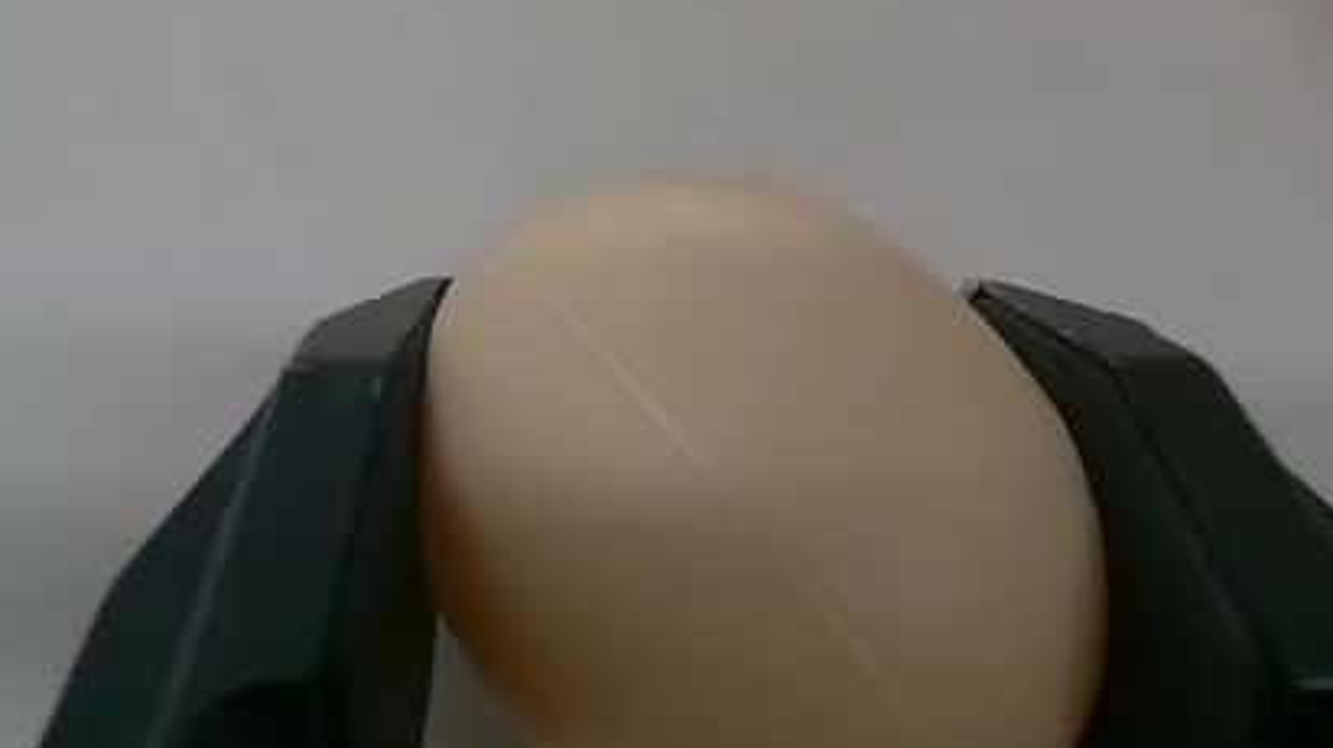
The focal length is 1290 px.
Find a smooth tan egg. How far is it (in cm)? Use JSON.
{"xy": [759, 508], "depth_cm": 7.1}
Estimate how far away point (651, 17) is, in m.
0.124
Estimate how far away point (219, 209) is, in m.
0.113
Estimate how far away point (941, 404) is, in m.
0.074
